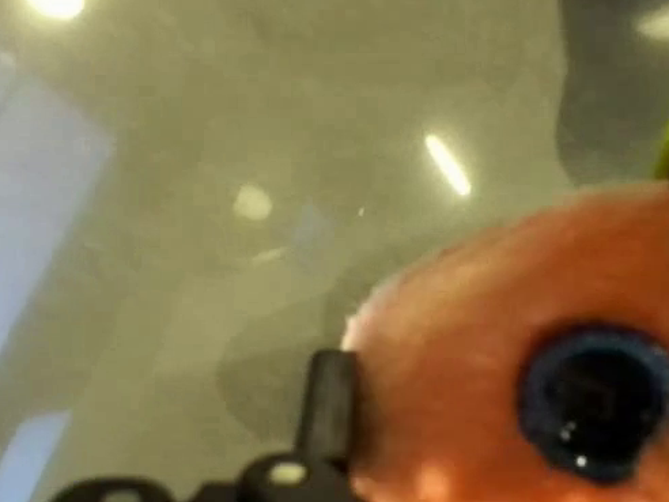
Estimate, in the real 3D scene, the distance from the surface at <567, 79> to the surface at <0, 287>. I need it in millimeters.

250 mm

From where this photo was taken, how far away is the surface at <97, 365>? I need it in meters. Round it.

0.43 m

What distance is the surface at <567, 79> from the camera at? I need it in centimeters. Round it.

26 cm

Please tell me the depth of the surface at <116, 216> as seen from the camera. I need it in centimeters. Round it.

35 cm

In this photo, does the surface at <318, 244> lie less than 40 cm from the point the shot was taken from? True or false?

True

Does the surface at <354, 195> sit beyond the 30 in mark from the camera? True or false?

False

